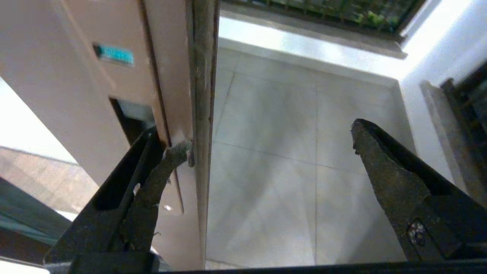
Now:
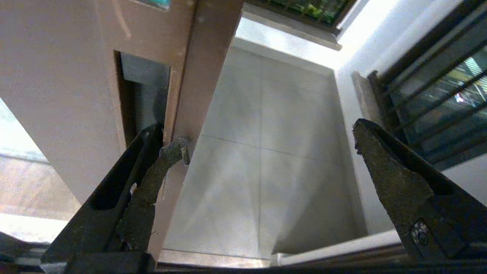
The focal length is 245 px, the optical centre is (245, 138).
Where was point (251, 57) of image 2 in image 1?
[305, 72]
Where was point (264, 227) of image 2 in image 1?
[321, 248]
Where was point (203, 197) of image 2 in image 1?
[258, 213]
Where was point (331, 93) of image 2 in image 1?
[395, 105]
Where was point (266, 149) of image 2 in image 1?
[322, 166]
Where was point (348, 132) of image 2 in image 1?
[417, 147]
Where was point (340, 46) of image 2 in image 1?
[405, 54]
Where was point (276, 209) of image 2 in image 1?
[334, 230]
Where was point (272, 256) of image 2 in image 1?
out of view
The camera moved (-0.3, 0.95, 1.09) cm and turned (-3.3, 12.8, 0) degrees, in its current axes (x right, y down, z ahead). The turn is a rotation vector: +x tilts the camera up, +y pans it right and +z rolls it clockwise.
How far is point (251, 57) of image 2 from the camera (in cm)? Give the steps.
Same point in image 1: (305, 72)
Lens distortion: small
Corrected for the turn = (305, 72) rotated by (3.3, -12.8, 0) degrees = (250, 59)
Parallax in y = 59 − 57 = 2 px, too small to triangulate
Depth ≈ 170.8 cm
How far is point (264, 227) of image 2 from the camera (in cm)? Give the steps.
Same point in image 1: (321, 248)
Lens distortion: small
Corrected for the turn = (321, 248) rotated by (3.3, -12.8, 0) degrees = (263, 227)
Parallax in x = 263 − 264 = -1 px, too small to triangulate
Depth ≈ 123.7 cm
